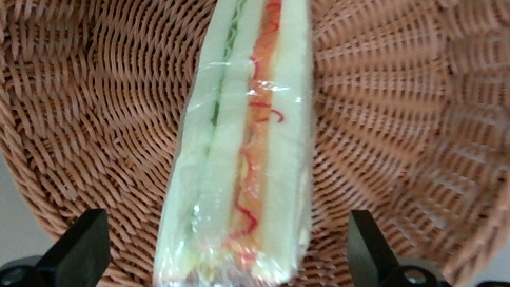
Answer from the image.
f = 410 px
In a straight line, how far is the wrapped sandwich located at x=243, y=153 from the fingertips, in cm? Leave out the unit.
2.9
